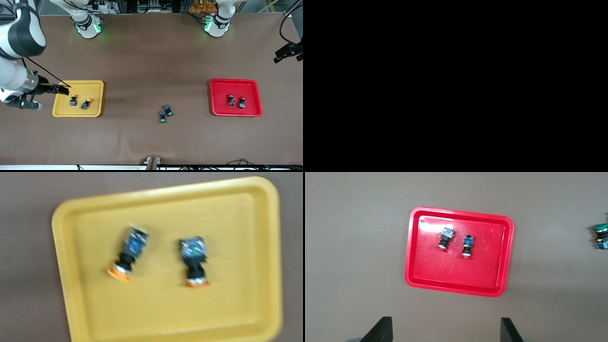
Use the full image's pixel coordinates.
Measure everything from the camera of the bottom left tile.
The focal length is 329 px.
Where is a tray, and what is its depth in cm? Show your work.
Position in the image: (173, 316)
Endpoints: (62, 284), (280, 257)
Span in pixels = √((280 − 62)² + (284 − 257)²) = 220 px
Real span ≈ 33.5 cm
Depth = focal length × real span ÷ span in pixels = 329 × 33.5 ÷ 220 = 50.1 cm
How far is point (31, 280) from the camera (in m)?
0.54
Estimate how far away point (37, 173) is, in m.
0.50
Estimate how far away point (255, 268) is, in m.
0.52
